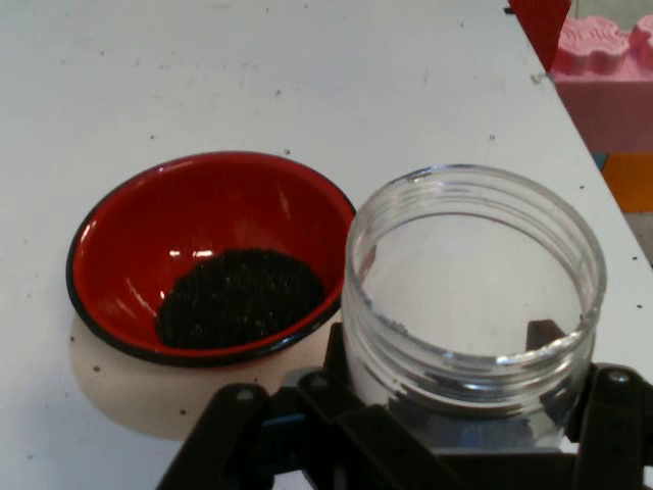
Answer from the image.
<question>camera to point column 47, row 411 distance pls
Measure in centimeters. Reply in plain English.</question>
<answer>Point column 47, row 411 appears at a camera distance of 32.6 cm.</answer>
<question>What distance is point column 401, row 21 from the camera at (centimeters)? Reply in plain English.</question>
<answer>Looking through the camera, point column 401, row 21 is about 61.5 cm away.</answer>
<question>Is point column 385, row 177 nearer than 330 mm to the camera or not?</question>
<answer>No</answer>
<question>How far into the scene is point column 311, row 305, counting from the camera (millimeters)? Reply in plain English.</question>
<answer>Point column 311, row 305 has a depth from the camera of 355 mm.</answer>
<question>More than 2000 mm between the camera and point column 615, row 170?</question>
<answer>No</answer>
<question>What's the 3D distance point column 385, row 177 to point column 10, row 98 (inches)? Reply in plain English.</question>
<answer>As the crow flies, point column 385, row 177 to point column 10, row 98 is 12.8 in.</answer>
